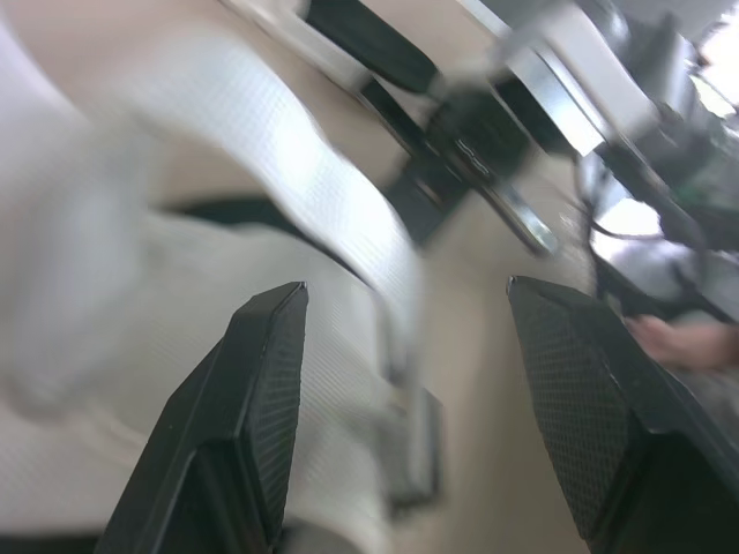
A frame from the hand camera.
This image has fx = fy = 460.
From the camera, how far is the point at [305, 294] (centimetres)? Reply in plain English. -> The image puts the point at [305, 294] at a depth of 9.8 cm.
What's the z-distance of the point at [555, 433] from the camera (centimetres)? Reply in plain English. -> The distance between the lens and the point at [555, 433] is 7.8 cm.
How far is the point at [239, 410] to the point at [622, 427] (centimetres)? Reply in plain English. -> The real-world distance between the point at [239, 410] and the point at [622, 427] is approximately 5.1 cm.
